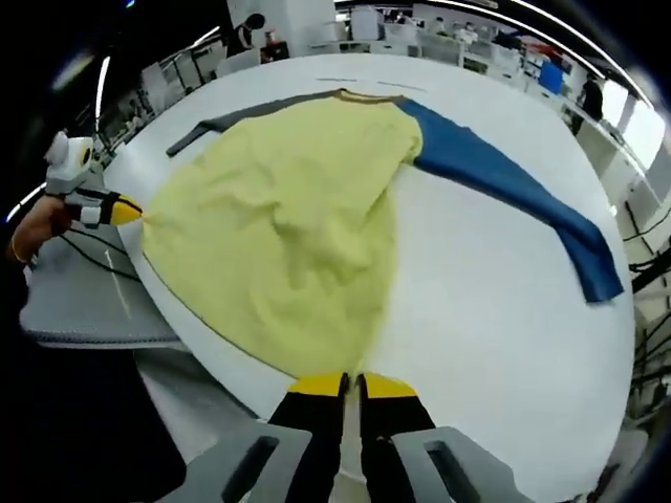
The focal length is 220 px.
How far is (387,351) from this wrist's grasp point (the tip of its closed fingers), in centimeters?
1.5

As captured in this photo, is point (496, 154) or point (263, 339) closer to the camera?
point (263, 339)

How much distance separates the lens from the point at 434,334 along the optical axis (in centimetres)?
13.3

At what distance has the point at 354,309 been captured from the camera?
0.14 m

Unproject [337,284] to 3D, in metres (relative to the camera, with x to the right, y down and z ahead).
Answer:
(-0.007, 0.010, 0.154)

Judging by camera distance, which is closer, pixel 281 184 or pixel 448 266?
pixel 448 266

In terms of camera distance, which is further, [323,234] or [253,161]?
[253,161]

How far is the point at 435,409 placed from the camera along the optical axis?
11.1 centimetres

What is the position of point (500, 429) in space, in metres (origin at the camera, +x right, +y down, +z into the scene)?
(0.104, 0.108, 0.094)

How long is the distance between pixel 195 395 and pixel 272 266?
13.1 centimetres

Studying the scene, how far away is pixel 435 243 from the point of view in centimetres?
16.5

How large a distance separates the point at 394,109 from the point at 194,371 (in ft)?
1.37

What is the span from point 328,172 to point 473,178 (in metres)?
0.15

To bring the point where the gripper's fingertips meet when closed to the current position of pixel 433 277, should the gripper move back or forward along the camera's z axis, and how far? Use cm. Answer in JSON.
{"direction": "forward", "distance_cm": 2.5}

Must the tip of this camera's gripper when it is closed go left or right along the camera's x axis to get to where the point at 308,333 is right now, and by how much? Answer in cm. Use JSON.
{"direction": "left", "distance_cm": 3.7}

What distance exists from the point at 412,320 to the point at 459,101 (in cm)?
46.1

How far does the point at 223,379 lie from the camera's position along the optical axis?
0.13 metres

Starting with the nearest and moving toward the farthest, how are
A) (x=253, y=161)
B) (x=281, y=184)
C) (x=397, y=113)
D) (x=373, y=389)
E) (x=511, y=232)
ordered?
(x=373, y=389)
(x=511, y=232)
(x=281, y=184)
(x=253, y=161)
(x=397, y=113)

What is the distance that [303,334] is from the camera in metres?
0.14

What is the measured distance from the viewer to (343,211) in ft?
0.58

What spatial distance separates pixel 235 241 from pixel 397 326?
0.15 m

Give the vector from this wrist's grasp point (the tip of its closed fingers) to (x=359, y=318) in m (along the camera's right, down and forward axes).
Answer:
(-0.004, -0.024, 0.014)

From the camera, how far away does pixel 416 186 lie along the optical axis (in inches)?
7.73

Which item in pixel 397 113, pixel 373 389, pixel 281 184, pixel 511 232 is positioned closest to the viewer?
pixel 373 389

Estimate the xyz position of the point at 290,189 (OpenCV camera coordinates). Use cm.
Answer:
(-5.6, -8.0, 20.5)

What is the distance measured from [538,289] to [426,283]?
0.11 metres

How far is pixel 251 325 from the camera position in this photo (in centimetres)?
14.6
